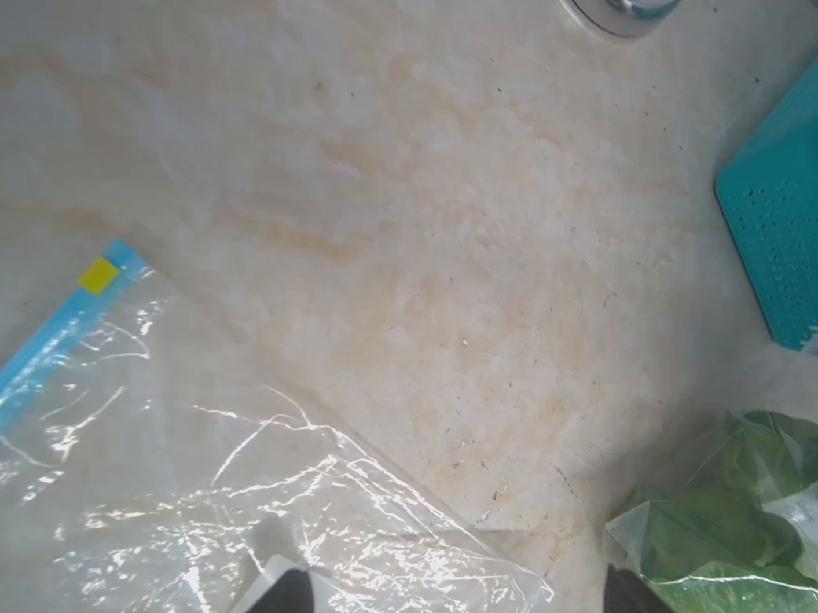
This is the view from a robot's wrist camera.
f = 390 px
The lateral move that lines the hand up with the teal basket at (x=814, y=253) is 28.0 cm right.
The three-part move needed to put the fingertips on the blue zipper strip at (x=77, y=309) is 16.0 cm left, 3.0 cm up and 9.7 cm forward.
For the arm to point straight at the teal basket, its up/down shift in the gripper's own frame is 2.2 cm up.
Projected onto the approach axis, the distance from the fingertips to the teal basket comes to 23.5 cm.
